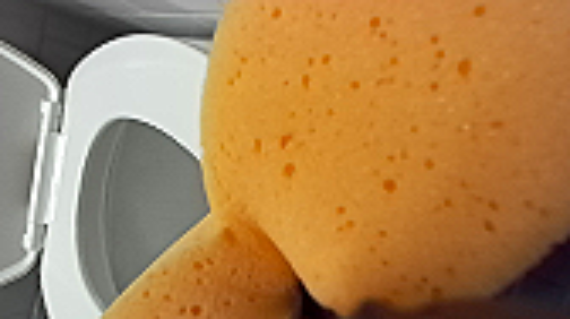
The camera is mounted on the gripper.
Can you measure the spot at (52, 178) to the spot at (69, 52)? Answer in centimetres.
32.4 cm
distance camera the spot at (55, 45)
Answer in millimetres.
575 mm
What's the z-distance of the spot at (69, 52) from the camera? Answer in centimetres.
58.6 cm
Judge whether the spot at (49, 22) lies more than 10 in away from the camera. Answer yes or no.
Yes
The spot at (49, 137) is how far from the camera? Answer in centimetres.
39.5 cm
